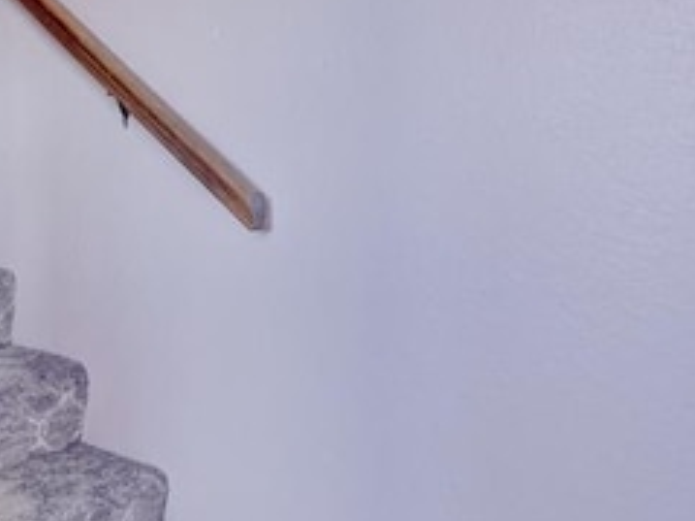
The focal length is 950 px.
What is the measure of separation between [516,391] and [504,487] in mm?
150

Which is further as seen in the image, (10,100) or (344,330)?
(10,100)

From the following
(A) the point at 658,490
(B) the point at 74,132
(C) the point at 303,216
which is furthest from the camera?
(B) the point at 74,132

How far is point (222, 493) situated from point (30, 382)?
1.50ft

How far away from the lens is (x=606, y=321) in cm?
142

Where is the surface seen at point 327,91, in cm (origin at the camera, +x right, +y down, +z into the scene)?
(-4, -29, 162)

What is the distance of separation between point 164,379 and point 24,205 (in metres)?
0.55

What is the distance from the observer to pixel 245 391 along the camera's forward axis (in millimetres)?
1764

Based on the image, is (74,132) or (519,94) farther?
(74,132)

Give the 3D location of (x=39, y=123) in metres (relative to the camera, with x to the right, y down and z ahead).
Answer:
(-0.69, -0.30, 2.03)

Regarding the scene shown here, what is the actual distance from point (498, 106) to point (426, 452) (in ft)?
1.84

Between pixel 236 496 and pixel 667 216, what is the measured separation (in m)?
0.93

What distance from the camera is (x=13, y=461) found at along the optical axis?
1.87 meters

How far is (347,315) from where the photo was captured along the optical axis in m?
1.64

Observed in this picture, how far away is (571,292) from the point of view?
1442mm

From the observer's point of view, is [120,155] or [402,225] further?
[120,155]

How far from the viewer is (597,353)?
4.69ft

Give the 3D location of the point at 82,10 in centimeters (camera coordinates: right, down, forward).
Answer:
(-56, -53, 191)

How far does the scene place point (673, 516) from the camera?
1.40 m

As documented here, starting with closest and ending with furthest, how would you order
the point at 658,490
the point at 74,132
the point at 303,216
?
the point at 658,490
the point at 303,216
the point at 74,132

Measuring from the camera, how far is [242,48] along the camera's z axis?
5.58 feet

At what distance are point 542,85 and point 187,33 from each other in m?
0.70

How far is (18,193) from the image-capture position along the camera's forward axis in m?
2.09
